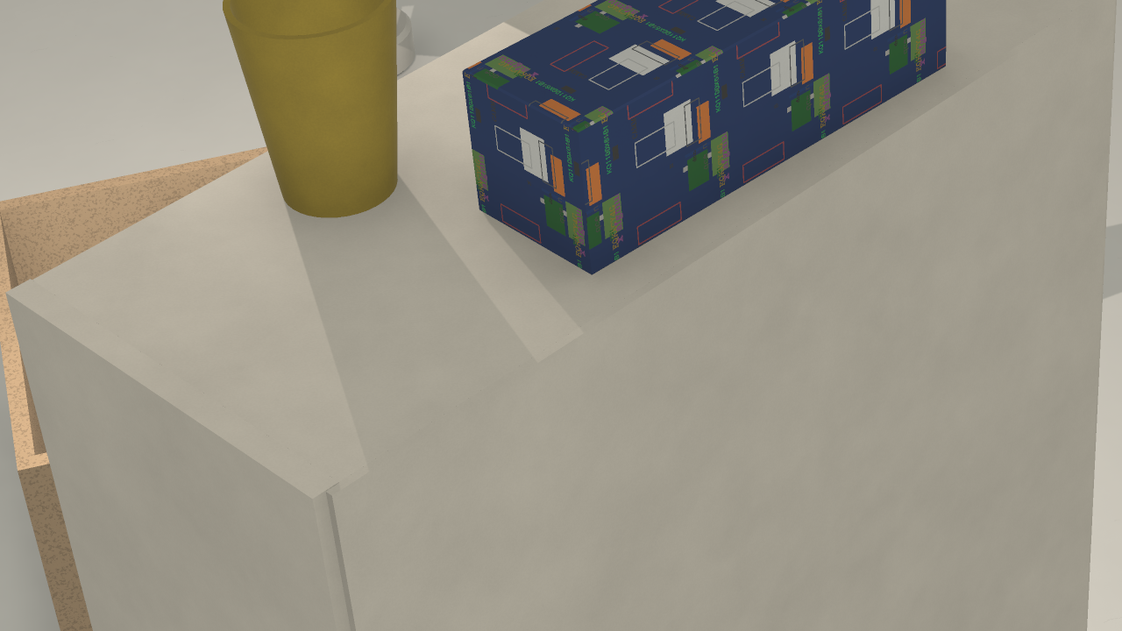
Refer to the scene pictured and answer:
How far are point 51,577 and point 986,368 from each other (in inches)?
25.56

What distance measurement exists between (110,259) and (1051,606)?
55.7 centimetres

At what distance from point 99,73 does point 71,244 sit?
18.87 inches

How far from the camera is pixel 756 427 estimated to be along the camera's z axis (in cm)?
110.6

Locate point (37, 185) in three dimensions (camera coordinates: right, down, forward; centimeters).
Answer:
(-42.4, -10.5, 212.1)

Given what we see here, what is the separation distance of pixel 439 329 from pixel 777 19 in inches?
7.24

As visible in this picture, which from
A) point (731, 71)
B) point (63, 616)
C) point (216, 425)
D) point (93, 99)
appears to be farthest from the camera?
point (93, 99)

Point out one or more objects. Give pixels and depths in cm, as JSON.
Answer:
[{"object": "box", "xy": [675, 107], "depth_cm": 102.1}]

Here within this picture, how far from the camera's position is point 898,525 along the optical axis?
48.08 inches

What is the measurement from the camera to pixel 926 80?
112.5 centimetres

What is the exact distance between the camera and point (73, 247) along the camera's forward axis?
181.2 cm

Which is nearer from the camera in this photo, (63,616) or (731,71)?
(731,71)

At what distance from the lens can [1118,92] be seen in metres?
2.097

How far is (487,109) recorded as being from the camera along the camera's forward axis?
103.1 centimetres

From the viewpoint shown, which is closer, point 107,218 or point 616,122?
point 616,122

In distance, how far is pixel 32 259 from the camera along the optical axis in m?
1.810

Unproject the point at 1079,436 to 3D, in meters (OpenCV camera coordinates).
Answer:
(0.260, 0.060, 1.313)

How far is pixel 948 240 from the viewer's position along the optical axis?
1155mm
